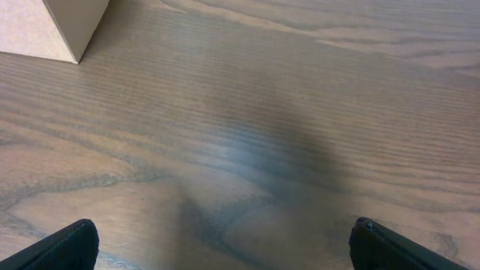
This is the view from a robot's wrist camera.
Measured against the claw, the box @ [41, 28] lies left.
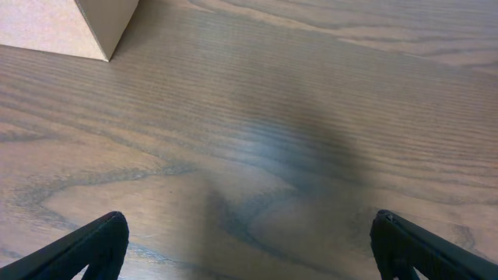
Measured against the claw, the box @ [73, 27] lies left.
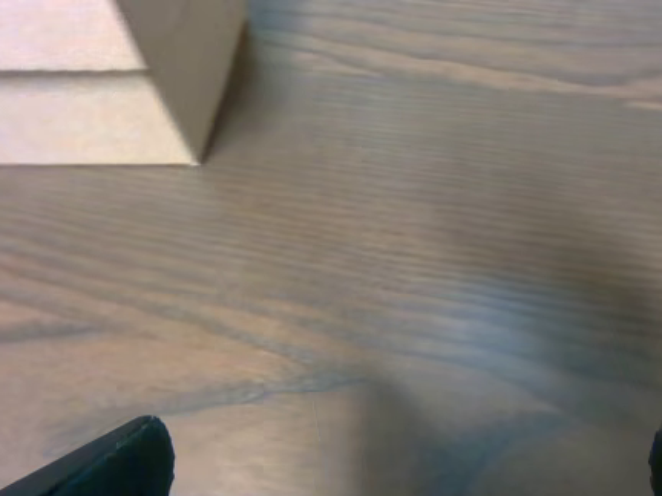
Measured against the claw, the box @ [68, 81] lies left.
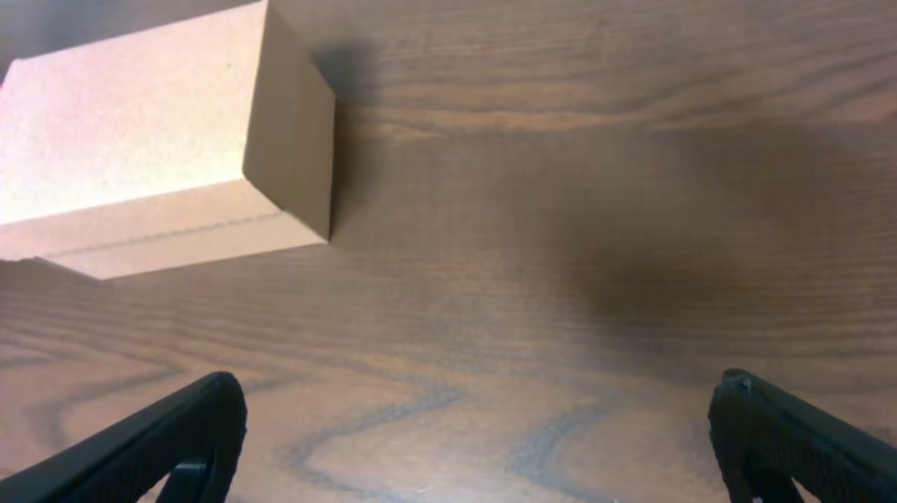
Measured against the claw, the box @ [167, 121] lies left.
